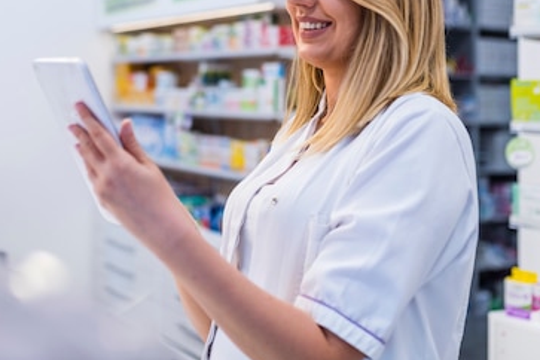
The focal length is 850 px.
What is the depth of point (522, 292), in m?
3.008
